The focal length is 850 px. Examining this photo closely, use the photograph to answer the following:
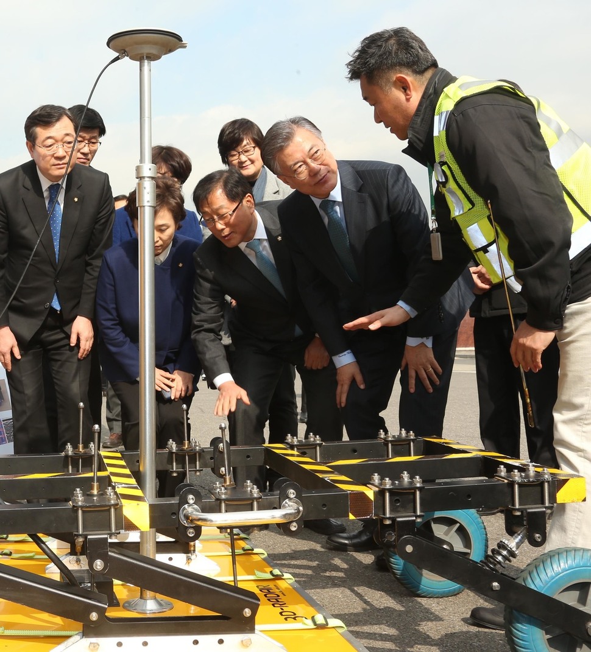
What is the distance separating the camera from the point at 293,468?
290 cm

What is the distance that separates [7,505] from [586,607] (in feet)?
5.45

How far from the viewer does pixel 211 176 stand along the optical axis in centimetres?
388

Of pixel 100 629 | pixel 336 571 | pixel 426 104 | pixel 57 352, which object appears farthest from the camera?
pixel 57 352

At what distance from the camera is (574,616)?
2.31 metres

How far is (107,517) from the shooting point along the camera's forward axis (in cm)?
225

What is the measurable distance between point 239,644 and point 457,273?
5.76 ft

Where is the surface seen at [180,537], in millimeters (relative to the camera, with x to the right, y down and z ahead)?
(-321, 593, 2365)

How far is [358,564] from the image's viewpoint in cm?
377

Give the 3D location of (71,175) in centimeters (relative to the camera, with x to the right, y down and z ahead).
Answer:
(-119, -80, 450)

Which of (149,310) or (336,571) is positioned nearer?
(149,310)

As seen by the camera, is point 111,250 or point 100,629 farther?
point 111,250

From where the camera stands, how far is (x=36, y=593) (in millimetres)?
2271

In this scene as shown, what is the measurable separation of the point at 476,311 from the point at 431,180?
43.5 inches

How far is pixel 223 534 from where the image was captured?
11.6 feet

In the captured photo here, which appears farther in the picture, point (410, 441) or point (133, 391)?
point (133, 391)

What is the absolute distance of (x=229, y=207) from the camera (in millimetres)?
3848

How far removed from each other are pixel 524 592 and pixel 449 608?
934 mm

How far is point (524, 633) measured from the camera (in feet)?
7.63

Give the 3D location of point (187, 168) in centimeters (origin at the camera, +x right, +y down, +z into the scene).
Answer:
(-66, -97, 518)

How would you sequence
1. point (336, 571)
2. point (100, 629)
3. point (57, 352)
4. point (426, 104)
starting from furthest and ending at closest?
point (57, 352) > point (336, 571) > point (426, 104) > point (100, 629)

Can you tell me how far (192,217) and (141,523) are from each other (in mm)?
3316

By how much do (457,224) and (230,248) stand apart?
4.64ft
